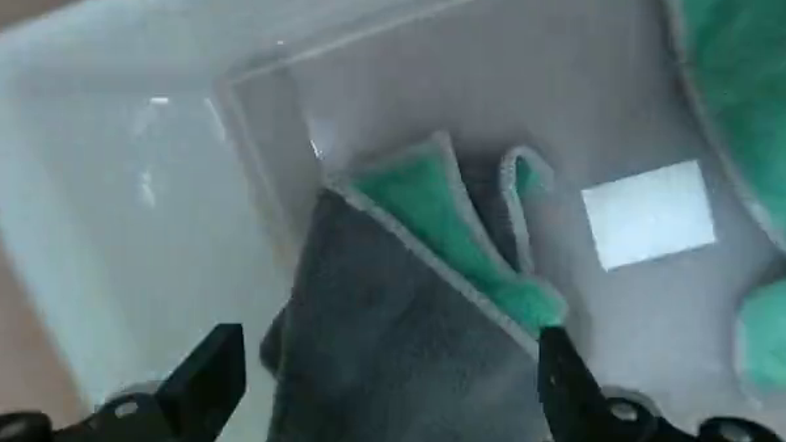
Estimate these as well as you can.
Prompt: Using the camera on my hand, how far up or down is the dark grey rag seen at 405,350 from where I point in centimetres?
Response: Down: 1 centimeter.

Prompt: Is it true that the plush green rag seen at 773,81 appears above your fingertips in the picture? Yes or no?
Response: Yes.

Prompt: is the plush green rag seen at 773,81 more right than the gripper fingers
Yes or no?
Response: Yes.

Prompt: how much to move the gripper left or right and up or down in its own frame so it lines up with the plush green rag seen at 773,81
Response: Go 13.7 cm right and 7.8 cm up.

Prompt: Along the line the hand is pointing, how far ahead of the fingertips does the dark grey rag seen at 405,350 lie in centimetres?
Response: Around 1 centimeter.

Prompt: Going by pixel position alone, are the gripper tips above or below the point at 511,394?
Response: The gripper tips appear above the point at 511,394 in the photo.

